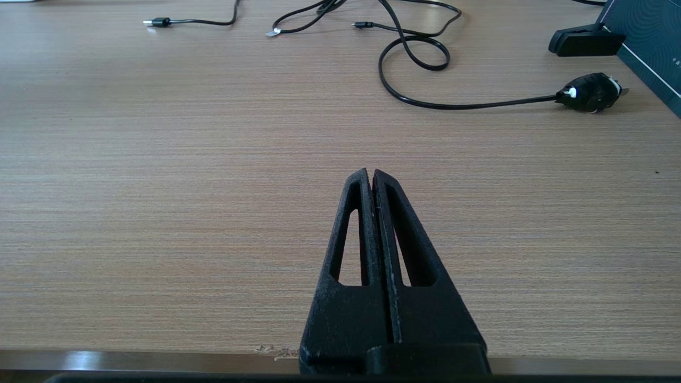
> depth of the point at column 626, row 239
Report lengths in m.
Looks like 0.221 m.
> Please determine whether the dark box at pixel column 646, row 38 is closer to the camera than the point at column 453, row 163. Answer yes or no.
no
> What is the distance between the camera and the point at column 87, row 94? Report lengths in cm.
The point at column 87, row 94 sits about 34.7 cm away.
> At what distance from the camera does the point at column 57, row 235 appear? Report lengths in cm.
Roughly 23.8 cm.
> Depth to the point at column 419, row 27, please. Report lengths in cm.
I'd estimate 41.9 cm.
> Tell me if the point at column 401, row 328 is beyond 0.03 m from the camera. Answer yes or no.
yes
